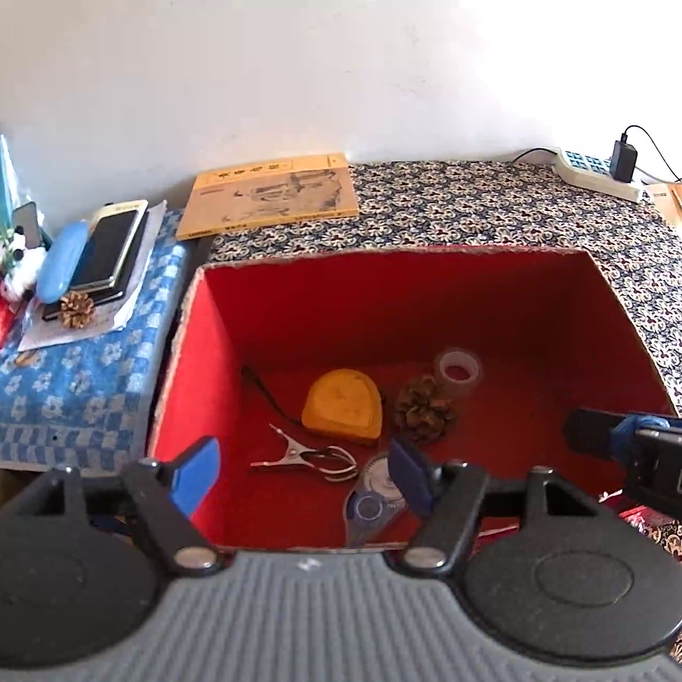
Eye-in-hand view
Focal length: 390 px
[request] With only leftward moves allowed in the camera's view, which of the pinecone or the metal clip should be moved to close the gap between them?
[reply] the pinecone
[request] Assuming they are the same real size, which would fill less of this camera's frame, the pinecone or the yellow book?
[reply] the yellow book
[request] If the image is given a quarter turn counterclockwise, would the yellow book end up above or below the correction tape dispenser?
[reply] below
